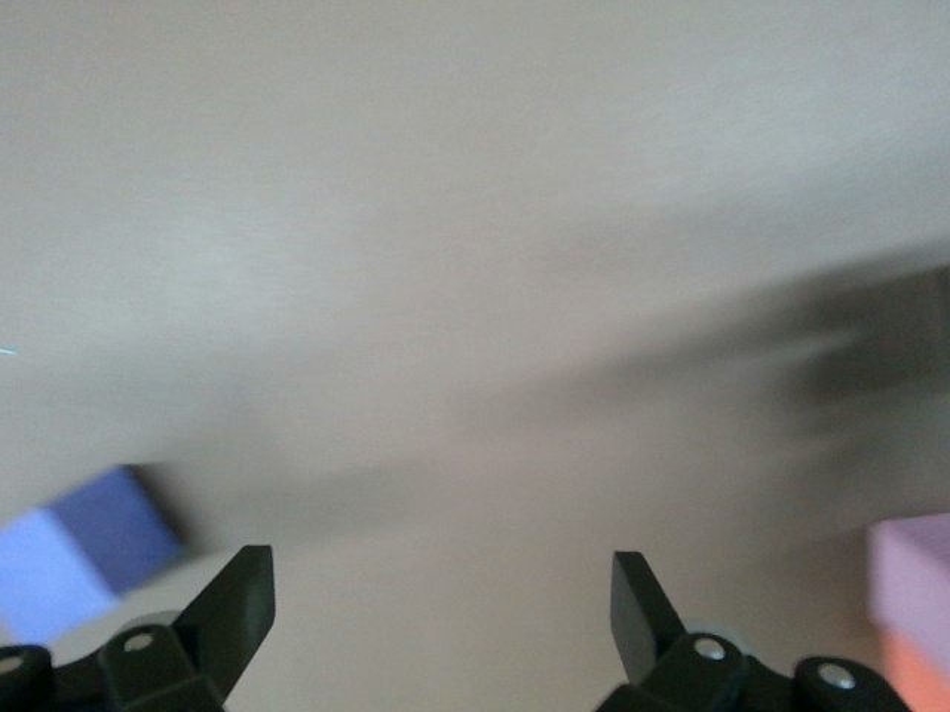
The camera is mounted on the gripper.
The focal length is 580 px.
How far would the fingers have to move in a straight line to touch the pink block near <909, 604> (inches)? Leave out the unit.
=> 12.2
